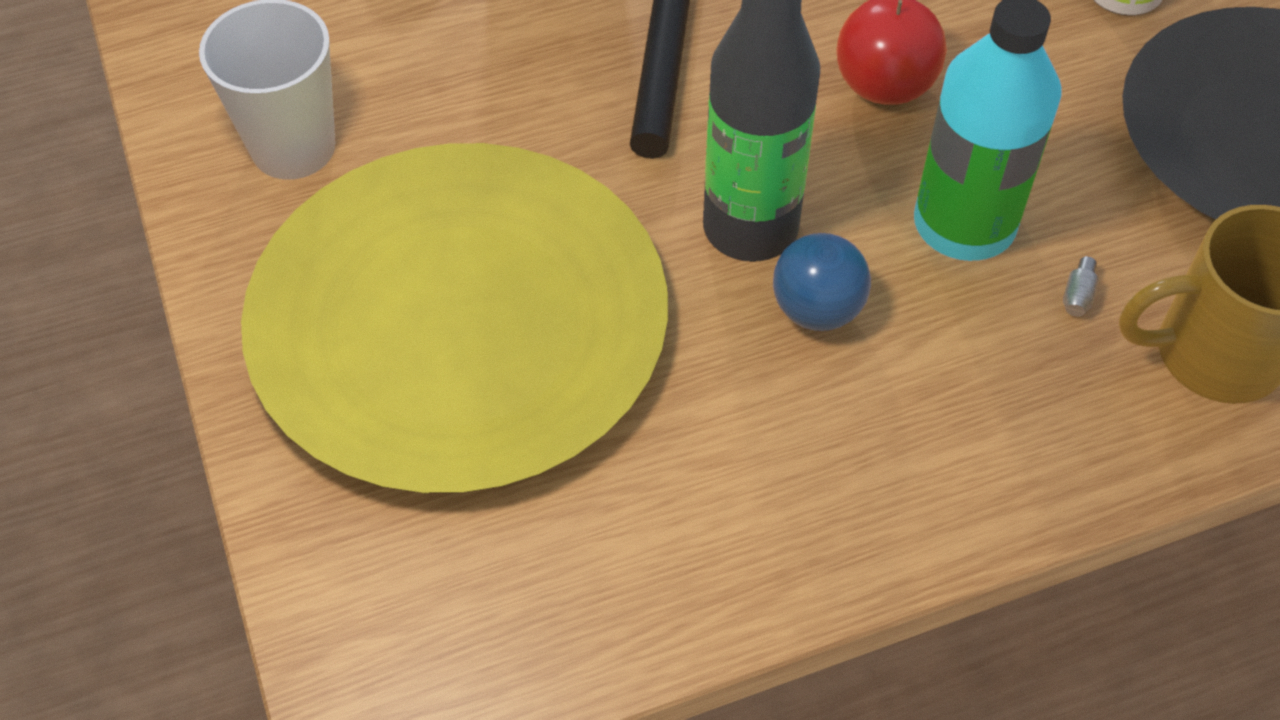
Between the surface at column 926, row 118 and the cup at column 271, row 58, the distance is 16.5 inches.
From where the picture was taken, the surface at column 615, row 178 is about 38.8 inches away.
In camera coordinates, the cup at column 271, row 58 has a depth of 38.3 inches.
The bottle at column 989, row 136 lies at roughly 33.7 inches from the camera.
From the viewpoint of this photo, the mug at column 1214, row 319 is 33.3 inches away.
